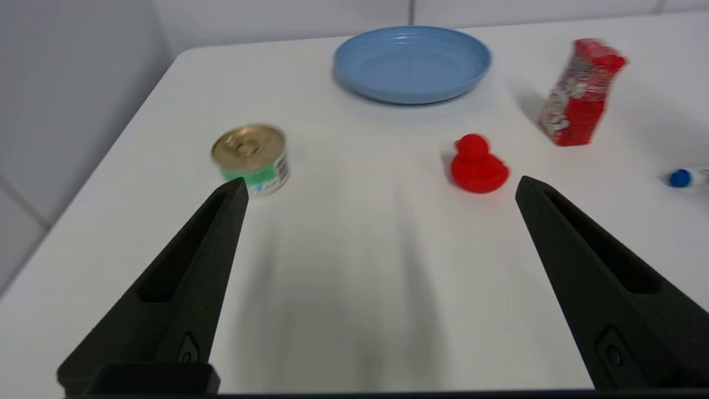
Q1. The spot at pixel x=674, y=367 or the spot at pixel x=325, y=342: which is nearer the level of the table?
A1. the spot at pixel x=325, y=342

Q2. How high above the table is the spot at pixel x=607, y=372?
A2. 13.6 cm

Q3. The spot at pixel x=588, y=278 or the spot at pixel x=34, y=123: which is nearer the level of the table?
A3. the spot at pixel x=34, y=123

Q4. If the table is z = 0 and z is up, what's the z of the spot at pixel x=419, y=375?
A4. 0.0 cm

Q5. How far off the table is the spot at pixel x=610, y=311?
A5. 14.7 cm

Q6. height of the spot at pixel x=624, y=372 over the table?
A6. 14.1 cm

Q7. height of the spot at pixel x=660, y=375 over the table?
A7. 15.0 cm

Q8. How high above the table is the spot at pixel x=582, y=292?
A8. 14.1 cm

